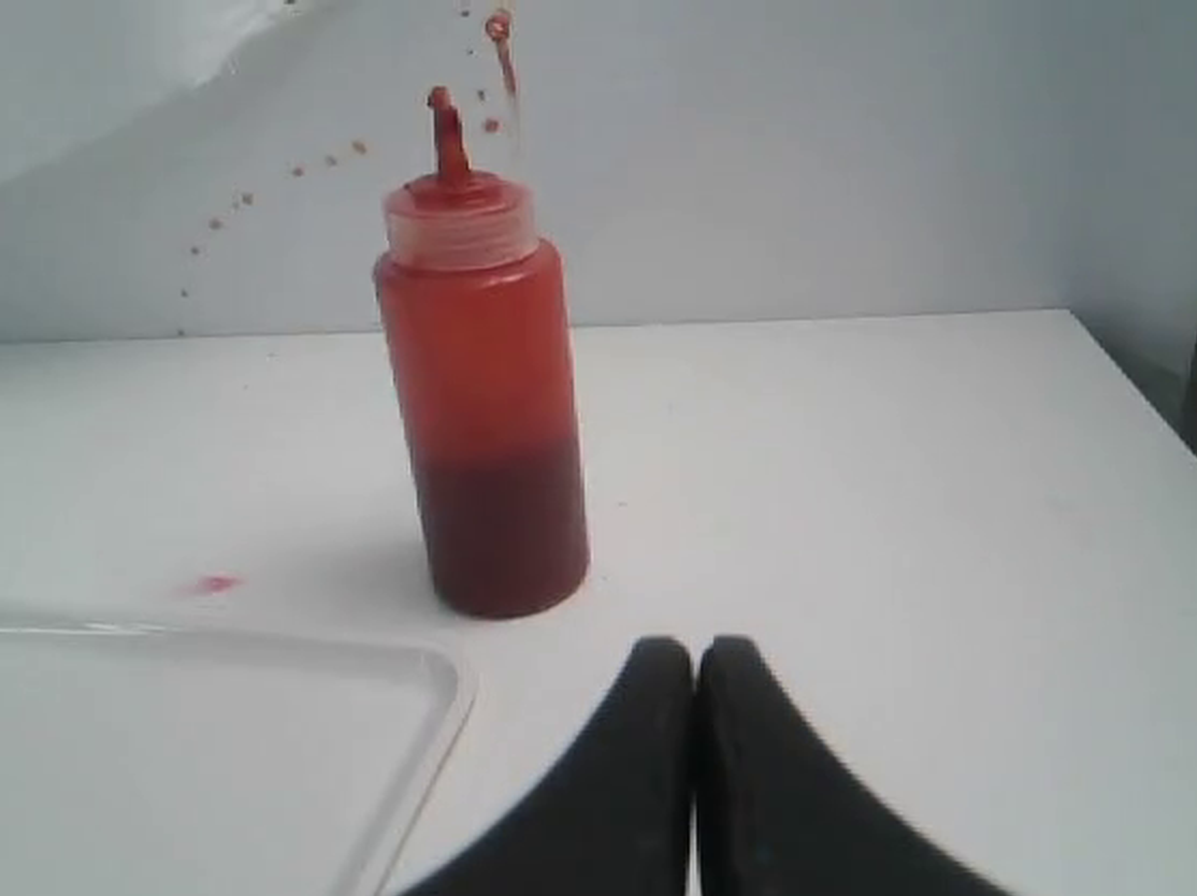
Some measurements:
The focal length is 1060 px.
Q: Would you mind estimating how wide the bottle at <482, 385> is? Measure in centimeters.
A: 6.8
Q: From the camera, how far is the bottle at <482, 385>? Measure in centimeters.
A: 40.0
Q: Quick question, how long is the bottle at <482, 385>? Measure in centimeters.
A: 21.1
